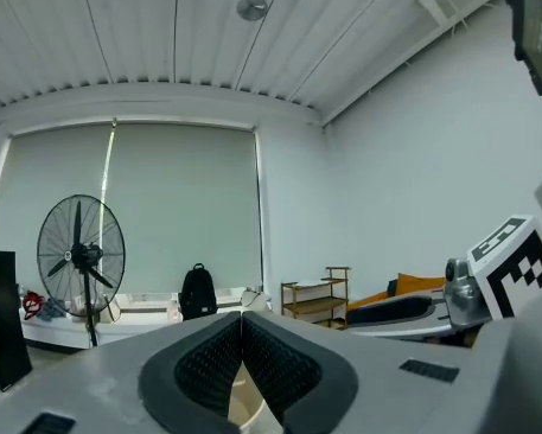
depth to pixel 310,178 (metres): 2.15
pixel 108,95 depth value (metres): 1.17
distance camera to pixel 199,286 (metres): 1.43
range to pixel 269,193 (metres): 1.87
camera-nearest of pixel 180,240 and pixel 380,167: pixel 180,240
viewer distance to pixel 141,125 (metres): 1.53
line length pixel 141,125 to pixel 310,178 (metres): 2.02
